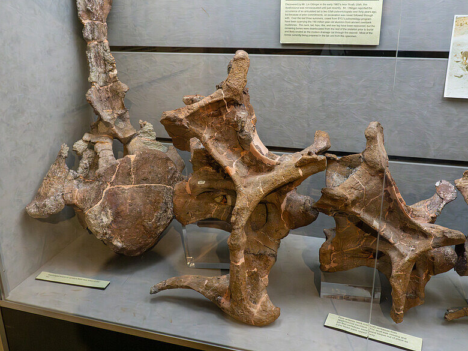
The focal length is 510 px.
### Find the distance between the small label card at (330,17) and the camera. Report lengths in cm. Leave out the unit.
129.5

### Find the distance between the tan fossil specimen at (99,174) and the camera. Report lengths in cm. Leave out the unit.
150.8

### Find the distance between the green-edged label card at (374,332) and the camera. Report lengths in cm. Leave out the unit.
128.1

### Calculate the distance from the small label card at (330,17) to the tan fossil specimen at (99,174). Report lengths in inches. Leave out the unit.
31.2

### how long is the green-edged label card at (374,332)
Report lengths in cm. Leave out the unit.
24.9

